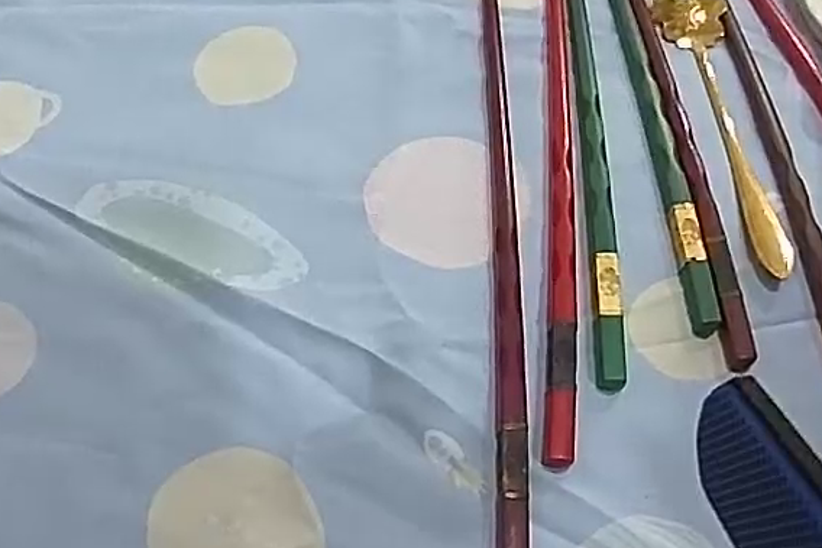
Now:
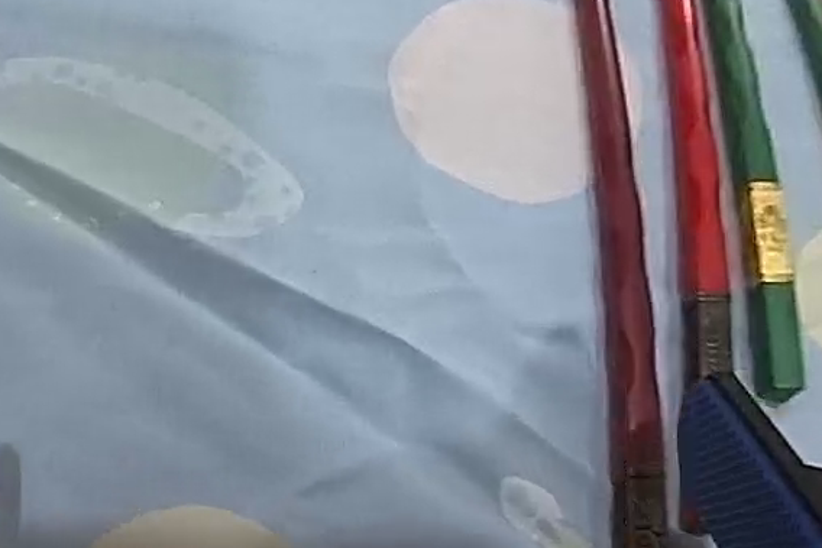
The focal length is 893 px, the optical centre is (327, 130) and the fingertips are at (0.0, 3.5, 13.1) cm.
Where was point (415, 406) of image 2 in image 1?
[374, 389]
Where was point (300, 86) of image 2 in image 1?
[308, 199]
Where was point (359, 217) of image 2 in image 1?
[342, 279]
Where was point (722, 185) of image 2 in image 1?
[578, 256]
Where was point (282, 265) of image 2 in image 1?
[295, 307]
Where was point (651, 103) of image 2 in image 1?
[537, 205]
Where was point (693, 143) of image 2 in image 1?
[559, 230]
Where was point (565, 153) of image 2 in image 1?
[475, 238]
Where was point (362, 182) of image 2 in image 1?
[345, 258]
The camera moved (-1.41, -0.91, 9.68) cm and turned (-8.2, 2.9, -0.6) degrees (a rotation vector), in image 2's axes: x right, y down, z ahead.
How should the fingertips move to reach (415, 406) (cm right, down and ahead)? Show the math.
Same point in image 1: (374, 389)
Lens distortion: small
Corrected for the turn = (374, 389) rotated by (8.2, -2.9, 0.6) degrees = (326, 255)
Shift in y = 255 - 406 = -151 px
Pixels from centre = 255 - 130 = 125 px
Depth = (focal length * move down - pixels from centre * move ahead) / shift = (893 * (-0.91) - 125 * 9.68) / (-151) = (-812.63 - 1210) / (-151) = -2022.63 / (-151) = 13.4 cm
Right of the camera ≈ 1.4 cm
Down from the camera ≈ 4.3 cm
From the fingertips = (right, down, depth) - fingertips = (1.4, 4.3, 13.4) - (0.0, 3.5, 13.1) = (1.4, 0.8, 0.3) cm
If I closed now, would that point be between the fingertips? yes
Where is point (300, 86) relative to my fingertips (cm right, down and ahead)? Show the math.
Same point in image 1: (308, 199)
Lens distortion: small
Corrected for the turn = (308, 199) rotated by (8.2, -2.9, 0.6) degrees = (263, 71)
Shift in x = 263 - 300 = -37 px
Pixels from centre = 263 - 327 = -64 px
Depth = (focal length * move right - pixels from centre * move ahead) / shift = (893 * (-1.41) - (-64) * 9.68) / (-37) = (-1259.13 - (-619.52)) / (-37) = -639.61 / (-37) = 17.3 cm
Right of the camera = (x - centre x) * depth / focal length = (300 - 327) * 17.3 / 893 = -0.5 cm
Down from the camera = (y - centre y) * depth / focal length = (86 - 130) * 17.3 / 893 = -0.9 cm
From the fingertips = (right, down, depth) - fingertips = (-0.5, -0.9, 17.3) - (0.0, 3.5, 13.1) = (-0.5, -4.4, 4.2) cm
If I closed now, would that point be between the fingertips? no
